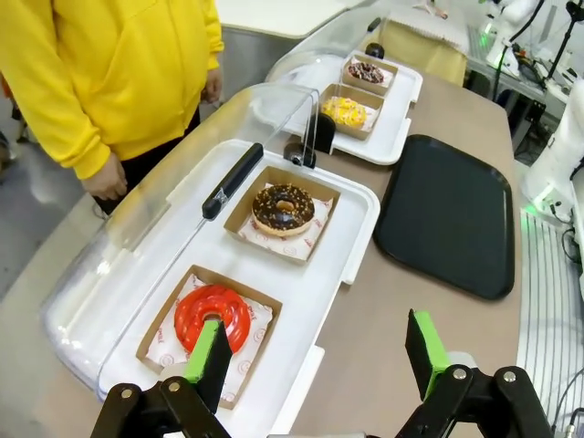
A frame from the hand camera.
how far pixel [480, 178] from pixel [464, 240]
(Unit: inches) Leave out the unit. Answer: 7.6
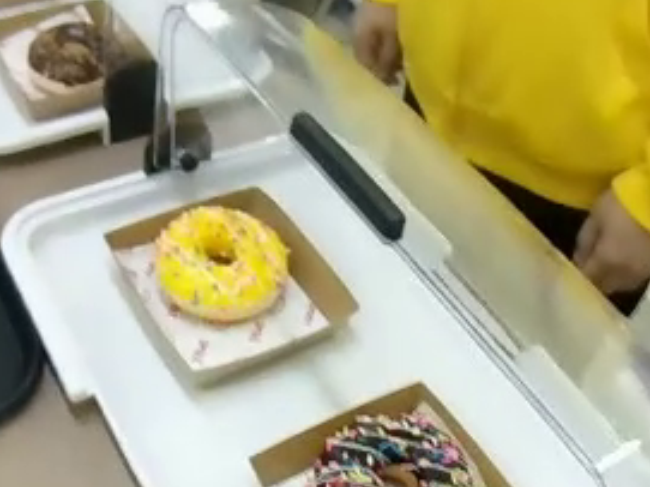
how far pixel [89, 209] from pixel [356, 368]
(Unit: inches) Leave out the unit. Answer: 9.2
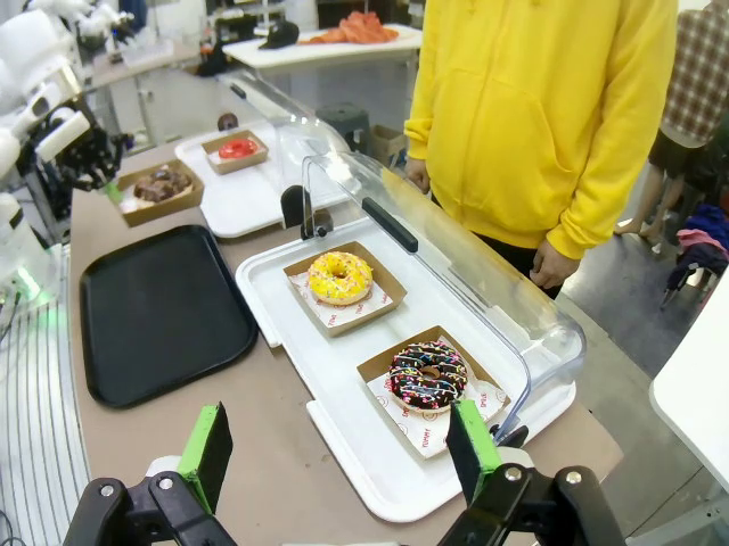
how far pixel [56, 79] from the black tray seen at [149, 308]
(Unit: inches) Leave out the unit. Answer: 15.1
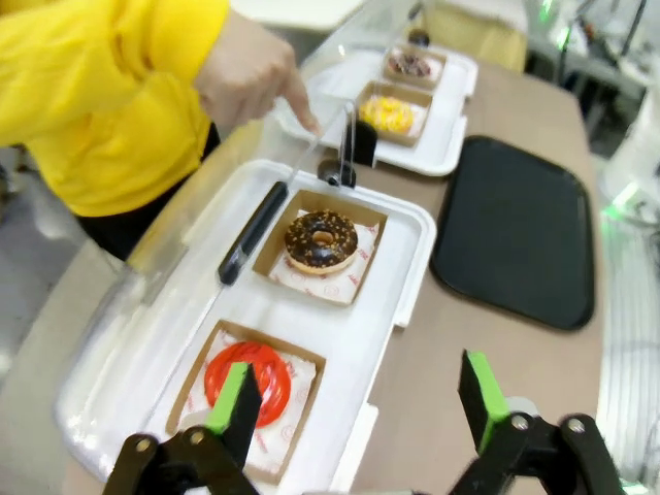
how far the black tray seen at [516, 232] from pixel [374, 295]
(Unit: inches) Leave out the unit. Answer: 9.9
